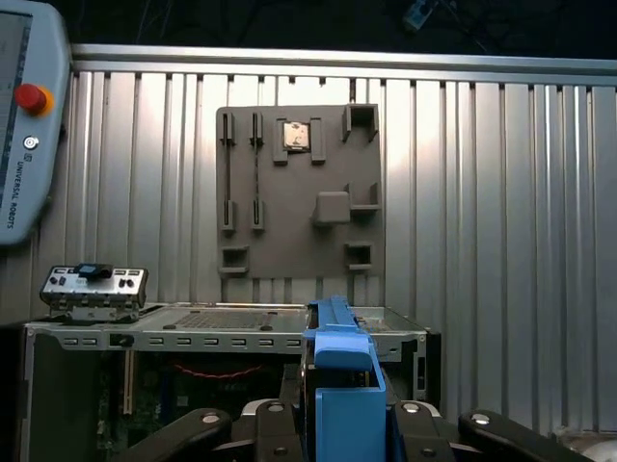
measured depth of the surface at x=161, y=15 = 1337 millimetres.
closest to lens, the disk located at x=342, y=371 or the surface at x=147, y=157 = The disk located at x=342, y=371.
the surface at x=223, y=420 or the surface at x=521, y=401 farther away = The surface at x=521, y=401.
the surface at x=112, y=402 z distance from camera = 448 millimetres.
